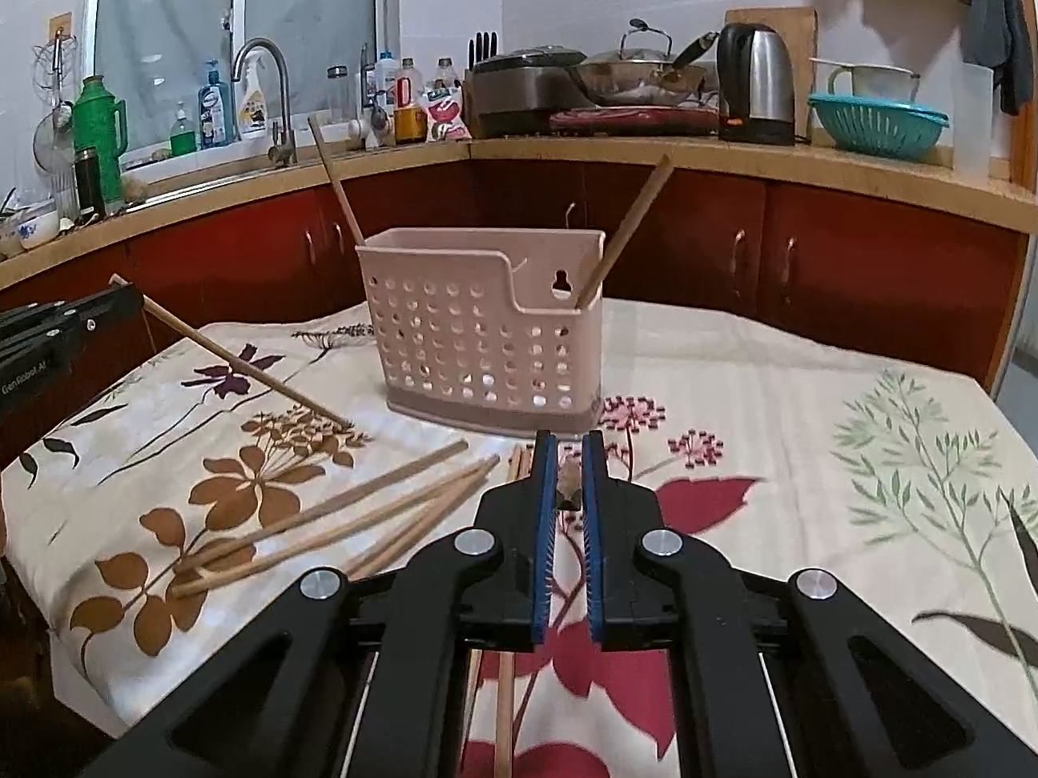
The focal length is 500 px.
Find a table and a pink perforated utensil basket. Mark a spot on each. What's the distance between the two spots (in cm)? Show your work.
Table: at (810, 417), depth ≈ 37.3 cm
Pink perforated utensil basket: at (480, 329), depth ≈ 34.6 cm
Difference across the image ≈ 27.4 cm
Depth difference = 37.3 - 34.6 = 2.7 cm
Total distance = √(difference across the image² + depth difference²) = √(27.4² + 2.7²) = 27.5 cm
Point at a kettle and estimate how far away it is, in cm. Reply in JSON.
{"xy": [758, 83], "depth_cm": 74.1}
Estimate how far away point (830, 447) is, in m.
0.334
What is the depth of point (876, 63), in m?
0.865
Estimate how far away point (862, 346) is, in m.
0.612
